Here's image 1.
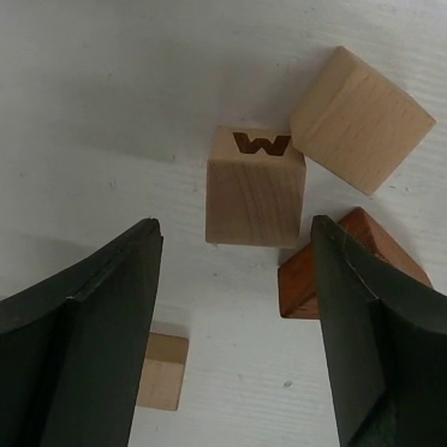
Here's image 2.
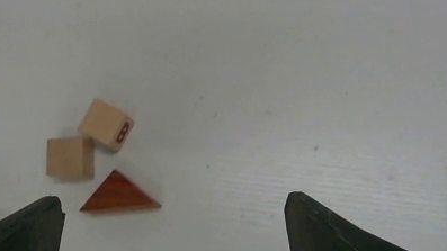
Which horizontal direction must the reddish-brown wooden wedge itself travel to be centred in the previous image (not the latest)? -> Left.
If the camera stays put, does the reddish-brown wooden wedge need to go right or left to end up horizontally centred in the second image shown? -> Right.
